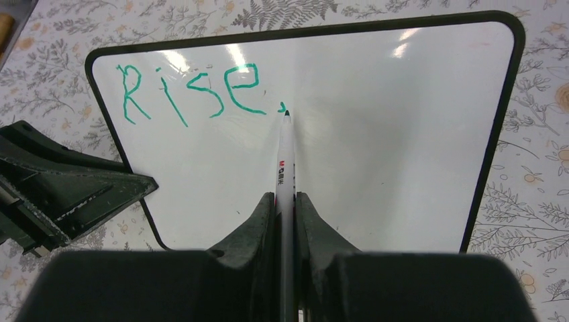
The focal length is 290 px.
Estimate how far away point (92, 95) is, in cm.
45.1
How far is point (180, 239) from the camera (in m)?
0.302
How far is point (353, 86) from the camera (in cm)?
19.0
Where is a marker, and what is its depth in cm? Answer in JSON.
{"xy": [285, 155], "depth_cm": 16.0}
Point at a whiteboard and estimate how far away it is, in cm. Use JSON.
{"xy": [390, 87], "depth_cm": 18.6}
